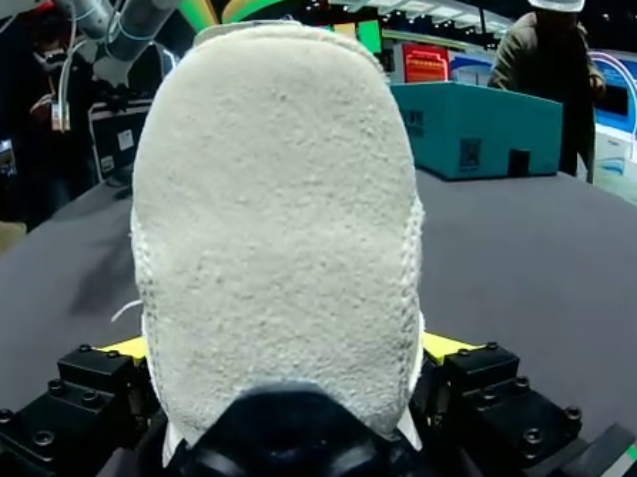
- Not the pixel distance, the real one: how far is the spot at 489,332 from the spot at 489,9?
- Around 8.230 meters.
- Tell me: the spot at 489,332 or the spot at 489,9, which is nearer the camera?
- The spot at 489,332.
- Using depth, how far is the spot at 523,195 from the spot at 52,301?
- Around 0.528 meters.
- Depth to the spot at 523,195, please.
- Around 0.342 meters.
